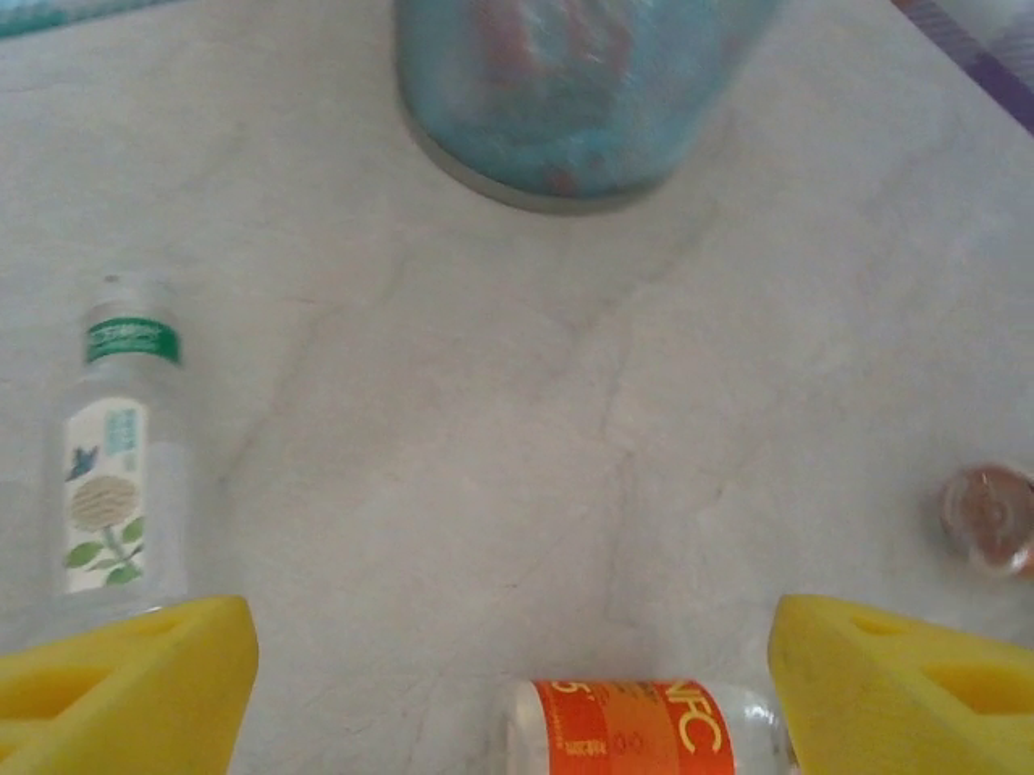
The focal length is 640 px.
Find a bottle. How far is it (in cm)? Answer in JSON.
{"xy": [120, 499], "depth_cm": 24.5}
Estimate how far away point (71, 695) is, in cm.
7.0
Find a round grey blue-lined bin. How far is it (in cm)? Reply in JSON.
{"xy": [558, 105], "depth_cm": 33.5}
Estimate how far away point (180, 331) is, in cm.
33.8
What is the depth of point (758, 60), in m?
0.508
